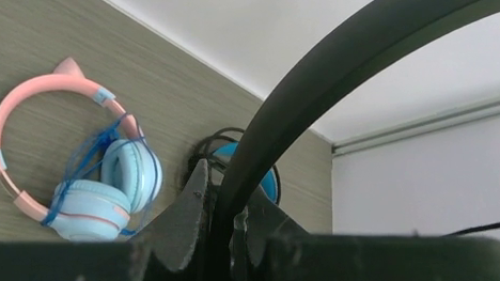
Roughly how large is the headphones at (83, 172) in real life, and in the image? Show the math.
True span ≈ 19.8 cm
Edges: (17, 86), (125, 226)
Span in the image = √((125 − 17)² + (226 − 86)²) = 177 px
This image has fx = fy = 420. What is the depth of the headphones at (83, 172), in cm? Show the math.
Depth = focal length × true span ÷ span in the image = 420 × 19.8 ÷ 177 = 47.0 cm
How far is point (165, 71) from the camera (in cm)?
67.3
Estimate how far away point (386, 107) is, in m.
0.861
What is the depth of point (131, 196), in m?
0.491
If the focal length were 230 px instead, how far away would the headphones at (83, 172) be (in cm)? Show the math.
Depth = focal length × true span ÷ span in the image = 230 × 19.8 ÷ 177 = 25.7 cm
